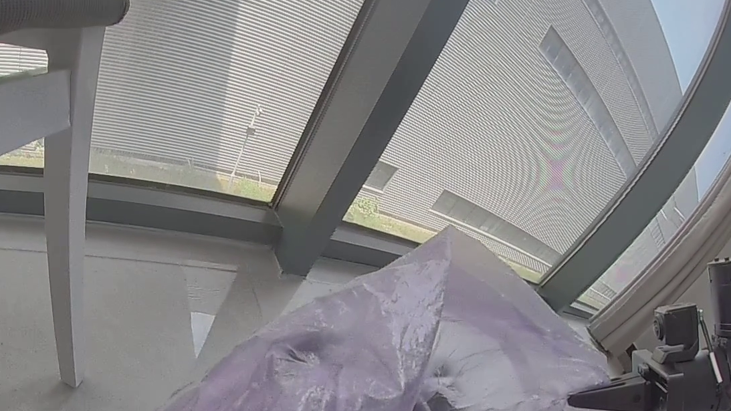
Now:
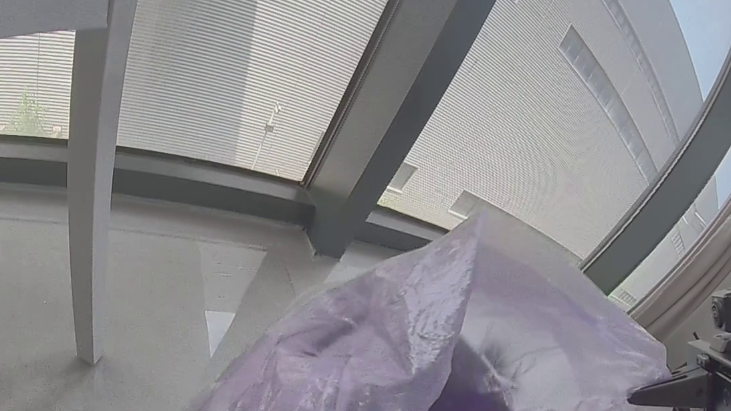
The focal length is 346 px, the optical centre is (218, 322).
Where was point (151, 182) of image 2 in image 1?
[124, 210]
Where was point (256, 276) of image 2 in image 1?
[227, 297]
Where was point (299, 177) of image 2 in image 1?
[269, 195]
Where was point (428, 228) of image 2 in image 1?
[396, 242]
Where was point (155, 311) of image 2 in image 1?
[130, 335]
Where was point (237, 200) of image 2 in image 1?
[207, 223]
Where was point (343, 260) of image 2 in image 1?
[309, 277]
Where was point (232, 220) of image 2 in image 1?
[203, 242]
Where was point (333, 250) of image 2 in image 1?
[299, 268]
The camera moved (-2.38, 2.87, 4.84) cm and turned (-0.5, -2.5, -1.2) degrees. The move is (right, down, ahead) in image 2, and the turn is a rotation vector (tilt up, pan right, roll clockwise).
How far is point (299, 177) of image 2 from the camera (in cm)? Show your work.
Match in image 1: (269, 195)
Lens distortion: too large to triangulate
Depth ~ 72.0 cm
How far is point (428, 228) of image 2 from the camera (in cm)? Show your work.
Match in image 1: (396, 242)
Lens distortion: too large to triangulate
Depth ~ 83.8 cm
